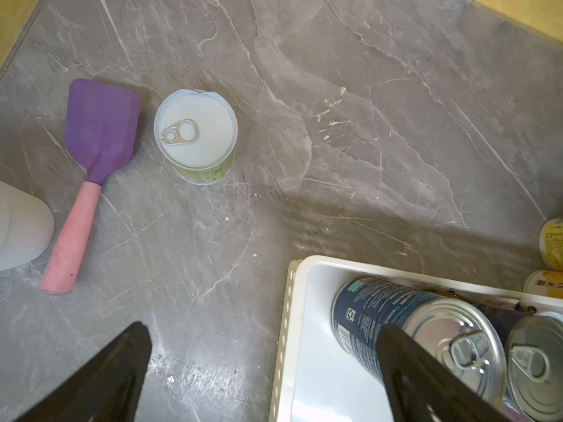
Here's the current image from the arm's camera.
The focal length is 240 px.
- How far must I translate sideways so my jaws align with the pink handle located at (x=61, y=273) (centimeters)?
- 17.9 centimeters left
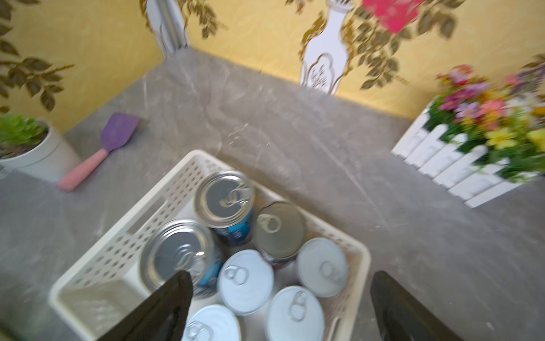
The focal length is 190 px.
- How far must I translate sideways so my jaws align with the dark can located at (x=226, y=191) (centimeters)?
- 7.6 centimeters left
